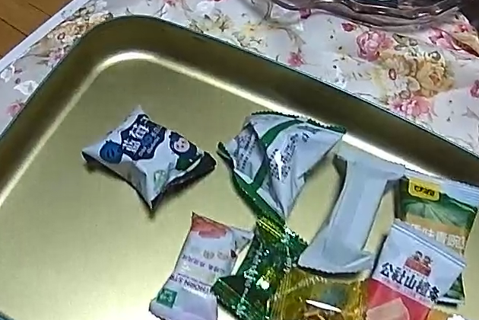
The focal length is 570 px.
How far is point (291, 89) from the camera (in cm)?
33.3
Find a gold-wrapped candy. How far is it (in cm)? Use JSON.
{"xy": [336, 303], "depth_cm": 28.5}
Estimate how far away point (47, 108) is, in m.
0.33
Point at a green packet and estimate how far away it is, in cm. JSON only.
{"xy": [247, 292], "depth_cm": 28.6}
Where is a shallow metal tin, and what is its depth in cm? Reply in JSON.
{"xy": [49, 241], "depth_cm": 30.6}
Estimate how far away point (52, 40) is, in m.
0.37
